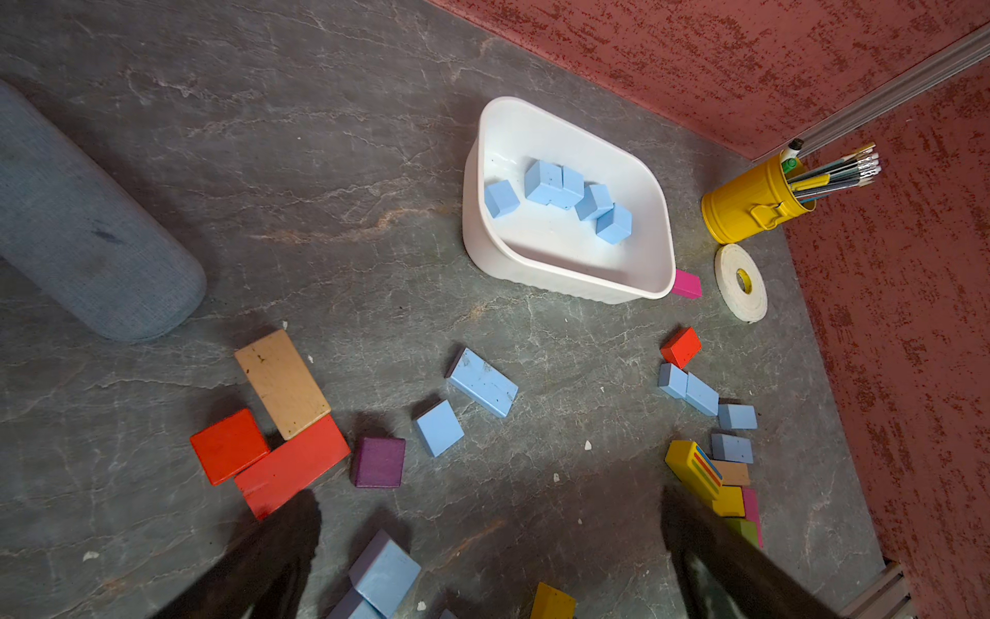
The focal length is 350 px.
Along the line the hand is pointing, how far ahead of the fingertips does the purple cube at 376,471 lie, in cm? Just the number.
9.5
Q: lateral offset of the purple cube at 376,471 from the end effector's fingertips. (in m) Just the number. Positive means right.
-0.075
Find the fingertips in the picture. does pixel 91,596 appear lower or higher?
lower
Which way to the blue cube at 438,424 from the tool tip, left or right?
left
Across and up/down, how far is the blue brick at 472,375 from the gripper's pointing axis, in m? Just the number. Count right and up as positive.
(-0.016, -0.093)
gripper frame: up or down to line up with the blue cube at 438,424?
down
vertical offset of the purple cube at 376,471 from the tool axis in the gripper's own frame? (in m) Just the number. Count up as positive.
-0.105
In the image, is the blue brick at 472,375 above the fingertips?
yes
